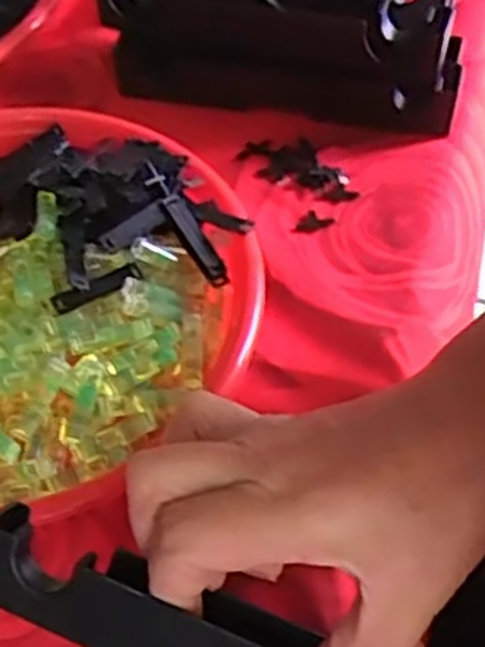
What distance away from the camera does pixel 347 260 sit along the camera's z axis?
0.476 meters

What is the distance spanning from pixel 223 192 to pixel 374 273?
0.087 metres

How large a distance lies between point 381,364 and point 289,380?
0.151ft

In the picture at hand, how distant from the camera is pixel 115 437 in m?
0.392

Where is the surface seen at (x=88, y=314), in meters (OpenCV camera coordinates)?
(-0.075, -0.004, 0.438)

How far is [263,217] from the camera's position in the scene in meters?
0.503

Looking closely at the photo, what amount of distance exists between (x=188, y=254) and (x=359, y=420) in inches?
7.56

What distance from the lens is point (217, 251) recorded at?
45.5 cm

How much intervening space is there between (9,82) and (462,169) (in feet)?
0.901

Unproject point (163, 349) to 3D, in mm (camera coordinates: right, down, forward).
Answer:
(-38, 13, 427)

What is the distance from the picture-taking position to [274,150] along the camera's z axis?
53.0cm

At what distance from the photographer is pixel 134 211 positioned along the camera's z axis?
1.477 ft

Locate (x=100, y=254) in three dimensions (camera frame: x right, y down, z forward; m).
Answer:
(-0.071, -0.033, 0.450)

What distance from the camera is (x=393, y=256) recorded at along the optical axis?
0.481m

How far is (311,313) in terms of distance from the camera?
0.453 meters

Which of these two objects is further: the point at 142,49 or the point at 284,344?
the point at 142,49

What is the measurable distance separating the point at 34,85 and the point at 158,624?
1.292 ft

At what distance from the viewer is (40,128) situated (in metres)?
0.520
